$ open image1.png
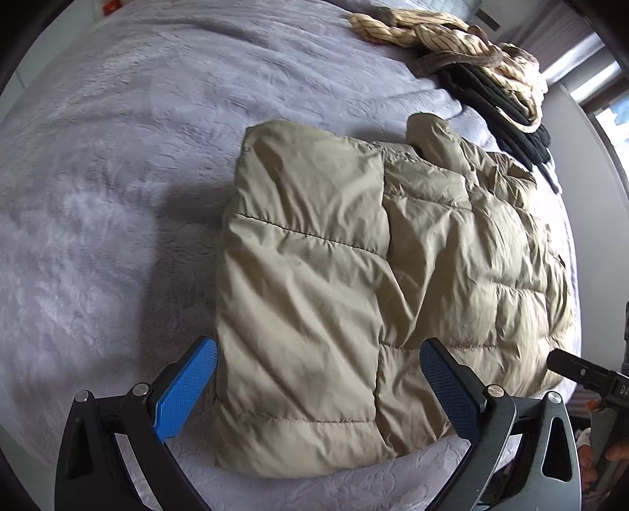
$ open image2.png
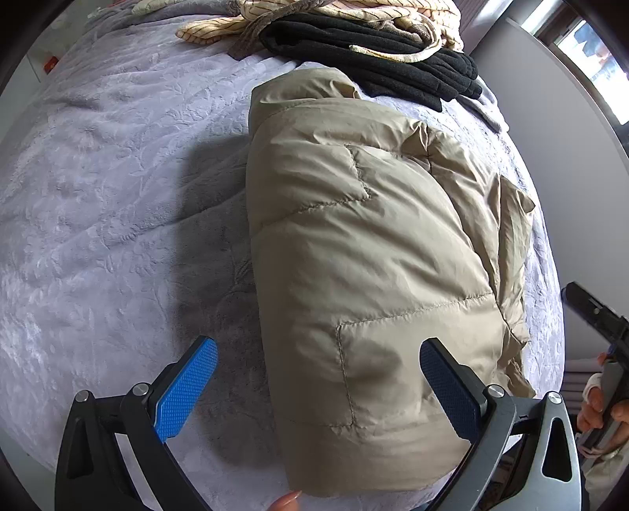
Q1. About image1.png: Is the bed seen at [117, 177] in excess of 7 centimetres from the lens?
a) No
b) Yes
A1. b

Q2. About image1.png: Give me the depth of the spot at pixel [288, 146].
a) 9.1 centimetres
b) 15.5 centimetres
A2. b

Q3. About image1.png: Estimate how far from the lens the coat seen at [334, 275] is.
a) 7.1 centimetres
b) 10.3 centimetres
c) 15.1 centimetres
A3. c

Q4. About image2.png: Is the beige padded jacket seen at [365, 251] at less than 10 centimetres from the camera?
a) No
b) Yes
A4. a

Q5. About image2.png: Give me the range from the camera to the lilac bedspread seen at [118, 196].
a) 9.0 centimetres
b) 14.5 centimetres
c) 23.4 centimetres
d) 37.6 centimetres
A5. c

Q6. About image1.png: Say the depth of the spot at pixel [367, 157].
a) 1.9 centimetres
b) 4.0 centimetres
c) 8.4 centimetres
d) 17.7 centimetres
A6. d

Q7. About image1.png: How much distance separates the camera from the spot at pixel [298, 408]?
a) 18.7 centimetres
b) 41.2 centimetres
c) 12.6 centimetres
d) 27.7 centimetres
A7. c

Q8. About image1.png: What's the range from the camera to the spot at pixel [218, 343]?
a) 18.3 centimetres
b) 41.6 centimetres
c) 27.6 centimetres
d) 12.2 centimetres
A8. d

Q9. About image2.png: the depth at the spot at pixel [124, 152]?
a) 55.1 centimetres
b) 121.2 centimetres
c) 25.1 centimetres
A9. c

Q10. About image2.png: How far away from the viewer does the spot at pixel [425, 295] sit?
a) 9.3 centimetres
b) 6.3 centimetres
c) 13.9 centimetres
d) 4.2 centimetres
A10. c

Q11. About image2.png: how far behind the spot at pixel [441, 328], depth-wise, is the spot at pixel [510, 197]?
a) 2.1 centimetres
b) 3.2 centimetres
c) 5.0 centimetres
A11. c

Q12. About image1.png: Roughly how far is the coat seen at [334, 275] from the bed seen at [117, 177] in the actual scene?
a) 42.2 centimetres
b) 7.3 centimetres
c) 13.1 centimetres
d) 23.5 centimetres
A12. d

